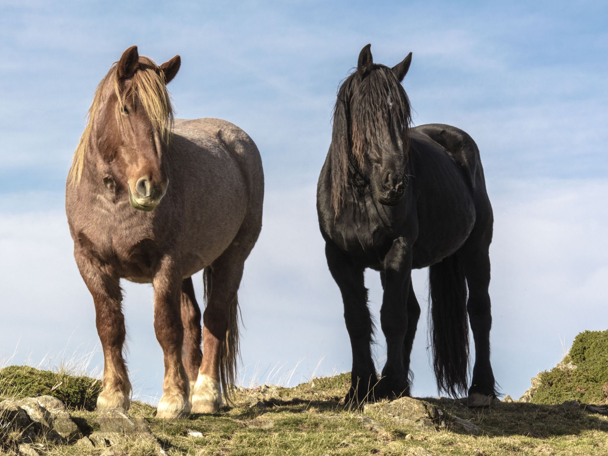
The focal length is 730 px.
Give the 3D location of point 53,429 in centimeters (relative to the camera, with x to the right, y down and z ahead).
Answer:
(-198, 159, 580)

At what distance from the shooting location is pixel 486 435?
6.84 metres

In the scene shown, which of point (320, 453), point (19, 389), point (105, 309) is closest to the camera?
point (320, 453)

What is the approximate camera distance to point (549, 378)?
12553mm

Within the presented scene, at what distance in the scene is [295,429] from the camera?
639 centimetres

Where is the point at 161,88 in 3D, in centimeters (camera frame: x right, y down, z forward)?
(-127, -124, 654)

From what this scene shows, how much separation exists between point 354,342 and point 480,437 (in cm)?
158

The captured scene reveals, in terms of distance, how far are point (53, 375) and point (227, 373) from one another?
205 cm

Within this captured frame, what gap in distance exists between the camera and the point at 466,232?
877cm

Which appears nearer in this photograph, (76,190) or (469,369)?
(76,190)

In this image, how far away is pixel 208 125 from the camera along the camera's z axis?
928 cm

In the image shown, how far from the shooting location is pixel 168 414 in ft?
21.1

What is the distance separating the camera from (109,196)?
6694mm

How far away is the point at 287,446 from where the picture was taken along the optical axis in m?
5.85

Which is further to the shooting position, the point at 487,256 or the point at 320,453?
the point at 487,256

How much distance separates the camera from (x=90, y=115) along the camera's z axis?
22.5 ft

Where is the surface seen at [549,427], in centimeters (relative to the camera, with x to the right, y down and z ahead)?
(252, 205, 755)

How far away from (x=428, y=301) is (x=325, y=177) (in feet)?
9.30

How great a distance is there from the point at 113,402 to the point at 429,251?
12.3ft

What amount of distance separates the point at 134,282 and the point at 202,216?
99 centimetres

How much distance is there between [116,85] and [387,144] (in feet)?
8.12

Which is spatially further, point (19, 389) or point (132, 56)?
point (19, 389)

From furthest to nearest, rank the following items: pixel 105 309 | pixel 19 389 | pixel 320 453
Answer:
pixel 19 389, pixel 105 309, pixel 320 453
